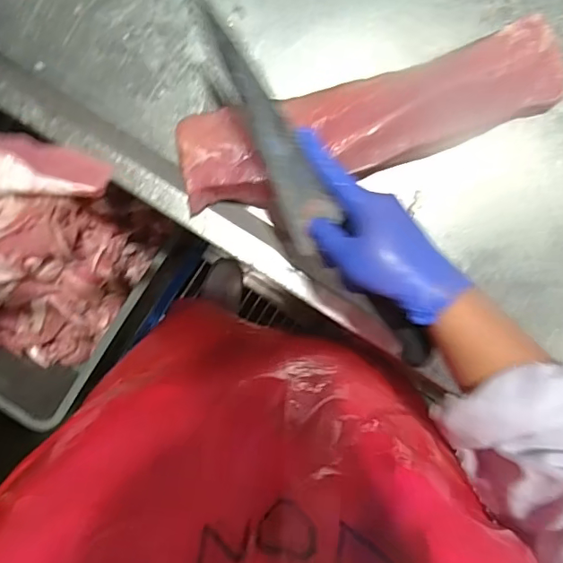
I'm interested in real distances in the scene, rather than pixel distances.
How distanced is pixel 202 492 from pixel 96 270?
79.7cm

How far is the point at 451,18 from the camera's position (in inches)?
20.90

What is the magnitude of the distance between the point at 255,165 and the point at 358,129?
10.1 cm

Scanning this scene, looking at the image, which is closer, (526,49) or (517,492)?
(517,492)

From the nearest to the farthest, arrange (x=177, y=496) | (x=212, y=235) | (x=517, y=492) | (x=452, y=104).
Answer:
1. (x=177, y=496)
2. (x=517, y=492)
3. (x=452, y=104)
4. (x=212, y=235)

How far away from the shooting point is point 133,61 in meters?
0.539

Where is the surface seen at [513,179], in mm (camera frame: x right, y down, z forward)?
(245, -108, 539)

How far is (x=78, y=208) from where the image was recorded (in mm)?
923

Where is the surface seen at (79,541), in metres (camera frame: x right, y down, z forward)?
(-0.088, 0.113, 0.228)

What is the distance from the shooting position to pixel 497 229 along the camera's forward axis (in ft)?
1.789

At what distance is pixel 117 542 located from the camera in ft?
0.752

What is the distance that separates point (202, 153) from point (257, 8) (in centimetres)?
18.3

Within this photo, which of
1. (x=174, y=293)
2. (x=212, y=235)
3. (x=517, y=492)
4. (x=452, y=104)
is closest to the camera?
(x=517, y=492)

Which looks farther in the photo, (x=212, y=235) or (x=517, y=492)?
(x=212, y=235)

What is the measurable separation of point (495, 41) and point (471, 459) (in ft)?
1.260

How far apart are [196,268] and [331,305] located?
86.8cm

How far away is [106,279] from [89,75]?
1.724 feet

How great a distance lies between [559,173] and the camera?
54.3 centimetres

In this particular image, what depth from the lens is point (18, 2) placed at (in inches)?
20.94

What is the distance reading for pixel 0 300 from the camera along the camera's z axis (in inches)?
37.37

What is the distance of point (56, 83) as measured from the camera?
534 mm

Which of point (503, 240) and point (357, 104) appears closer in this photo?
point (357, 104)

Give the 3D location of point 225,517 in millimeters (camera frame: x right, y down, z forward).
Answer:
(-27, 111, 246)
